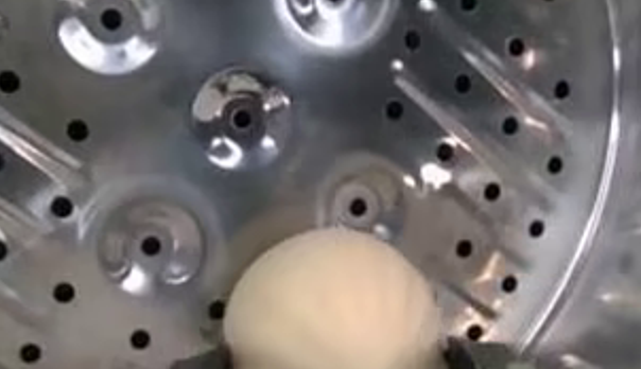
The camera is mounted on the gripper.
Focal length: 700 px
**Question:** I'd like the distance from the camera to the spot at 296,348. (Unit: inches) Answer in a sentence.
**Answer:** The camera is 8.9 inches from the spot at 296,348.

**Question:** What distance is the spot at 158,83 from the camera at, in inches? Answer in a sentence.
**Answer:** I'd estimate 8.7 inches.

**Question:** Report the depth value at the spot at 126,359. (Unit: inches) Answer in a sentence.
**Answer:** It's 9.1 inches away.

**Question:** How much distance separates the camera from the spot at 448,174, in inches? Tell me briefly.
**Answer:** Looks like 9.8 inches.

